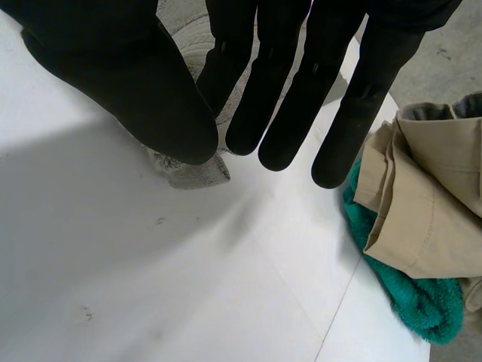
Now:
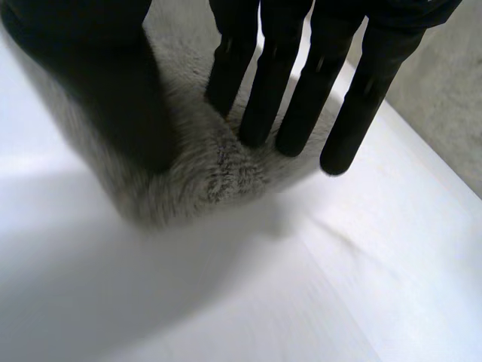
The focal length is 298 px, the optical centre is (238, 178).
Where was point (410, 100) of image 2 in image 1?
out of view
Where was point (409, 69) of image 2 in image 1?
out of view
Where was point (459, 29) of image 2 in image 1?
out of view
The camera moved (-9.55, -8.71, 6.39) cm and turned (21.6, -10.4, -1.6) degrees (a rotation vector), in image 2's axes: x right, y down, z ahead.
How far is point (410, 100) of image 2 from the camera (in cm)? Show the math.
Match in image 1: out of view, so can't triangulate
Depth ≈ 60.7 cm
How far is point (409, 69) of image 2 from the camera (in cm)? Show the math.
Match in image 1: out of view, so can't triangulate
Depth ≈ 60.3 cm
